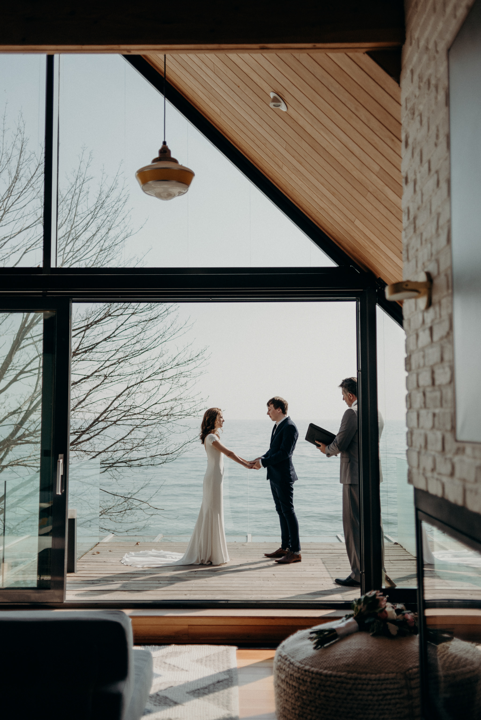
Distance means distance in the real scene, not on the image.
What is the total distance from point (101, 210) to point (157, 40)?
2.20m

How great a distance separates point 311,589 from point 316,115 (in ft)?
10.8

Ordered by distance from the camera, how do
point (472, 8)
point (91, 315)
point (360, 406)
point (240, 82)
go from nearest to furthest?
1. point (472, 8)
2. point (240, 82)
3. point (360, 406)
4. point (91, 315)

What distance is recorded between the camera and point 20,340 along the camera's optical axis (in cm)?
398

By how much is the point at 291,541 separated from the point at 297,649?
282 cm

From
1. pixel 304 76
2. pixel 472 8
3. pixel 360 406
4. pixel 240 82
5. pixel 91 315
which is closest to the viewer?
pixel 472 8

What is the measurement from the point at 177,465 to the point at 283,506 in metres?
4.02

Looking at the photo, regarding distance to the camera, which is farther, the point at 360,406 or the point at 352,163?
the point at 360,406

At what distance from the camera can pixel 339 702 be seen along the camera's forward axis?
2248 millimetres

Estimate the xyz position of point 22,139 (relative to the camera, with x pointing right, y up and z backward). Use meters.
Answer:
(-1.55, 1.56, -4.11)

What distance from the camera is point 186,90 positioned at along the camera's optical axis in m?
4.05

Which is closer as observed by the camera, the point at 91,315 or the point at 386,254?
the point at 386,254

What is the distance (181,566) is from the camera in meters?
5.20

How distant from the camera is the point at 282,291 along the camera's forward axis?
4.00m

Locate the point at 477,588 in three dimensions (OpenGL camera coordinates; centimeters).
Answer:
(65, -63, -159)

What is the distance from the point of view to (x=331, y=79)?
101 inches

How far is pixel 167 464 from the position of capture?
8.90 metres

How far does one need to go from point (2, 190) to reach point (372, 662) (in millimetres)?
3733

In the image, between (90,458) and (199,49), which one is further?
(90,458)

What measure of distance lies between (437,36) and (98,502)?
17.2 ft

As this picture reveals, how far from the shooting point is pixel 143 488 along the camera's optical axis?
8.52m

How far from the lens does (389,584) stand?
380 centimetres

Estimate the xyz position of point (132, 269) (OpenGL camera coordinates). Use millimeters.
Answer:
(-736, 616, -3941)
